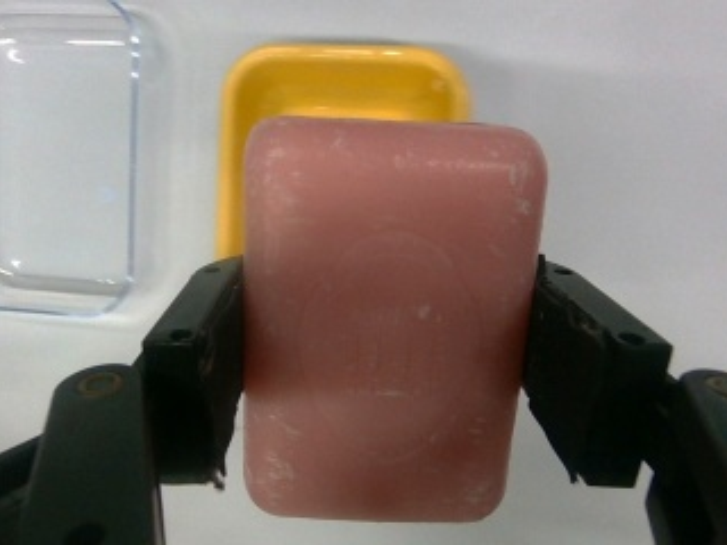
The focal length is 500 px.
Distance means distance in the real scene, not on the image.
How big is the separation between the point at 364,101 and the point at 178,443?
0.17 meters

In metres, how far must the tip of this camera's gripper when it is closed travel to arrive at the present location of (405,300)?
0.03

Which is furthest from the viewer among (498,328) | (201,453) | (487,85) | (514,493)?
(514,493)

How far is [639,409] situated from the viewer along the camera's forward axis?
71 millimetres

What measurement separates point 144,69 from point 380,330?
0.656 feet

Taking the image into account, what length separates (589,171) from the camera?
0.718ft

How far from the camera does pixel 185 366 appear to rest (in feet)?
0.22

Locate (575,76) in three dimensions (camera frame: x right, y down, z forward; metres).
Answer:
(0.089, -0.083, 0.214)

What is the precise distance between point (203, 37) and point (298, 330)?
0.613ft

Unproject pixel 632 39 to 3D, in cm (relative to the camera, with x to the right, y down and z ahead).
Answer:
(11.2, -9.7, 21.2)

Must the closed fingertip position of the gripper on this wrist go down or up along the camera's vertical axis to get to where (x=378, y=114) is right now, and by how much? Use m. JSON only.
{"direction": "up", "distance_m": 0.073}

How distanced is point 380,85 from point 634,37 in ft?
0.36

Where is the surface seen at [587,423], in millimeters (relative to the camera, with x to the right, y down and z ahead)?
(32, 22, 73)

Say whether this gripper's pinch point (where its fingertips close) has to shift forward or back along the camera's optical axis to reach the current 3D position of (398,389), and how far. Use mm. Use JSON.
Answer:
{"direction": "back", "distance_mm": 31}

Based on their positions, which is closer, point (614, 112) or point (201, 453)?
point (201, 453)

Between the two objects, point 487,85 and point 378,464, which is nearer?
point 378,464

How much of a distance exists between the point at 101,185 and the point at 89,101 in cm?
3.9

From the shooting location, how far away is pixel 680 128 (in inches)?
8.49

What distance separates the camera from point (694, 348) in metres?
0.23

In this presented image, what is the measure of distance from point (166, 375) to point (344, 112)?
0.17 meters

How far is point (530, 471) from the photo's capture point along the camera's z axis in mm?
236

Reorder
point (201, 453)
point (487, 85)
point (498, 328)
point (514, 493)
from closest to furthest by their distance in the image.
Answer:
point (201, 453)
point (498, 328)
point (487, 85)
point (514, 493)

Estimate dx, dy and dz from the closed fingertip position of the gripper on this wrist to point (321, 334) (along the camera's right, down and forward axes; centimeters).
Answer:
(-0.8, 0.4, -3.2)

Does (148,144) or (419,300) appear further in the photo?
(148,144)

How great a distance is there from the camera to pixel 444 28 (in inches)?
8.39

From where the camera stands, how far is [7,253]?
9.08 inches

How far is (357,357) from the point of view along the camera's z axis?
81 mm
